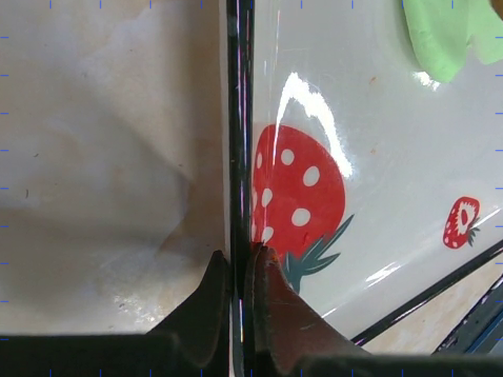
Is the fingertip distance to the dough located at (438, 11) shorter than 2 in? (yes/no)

no

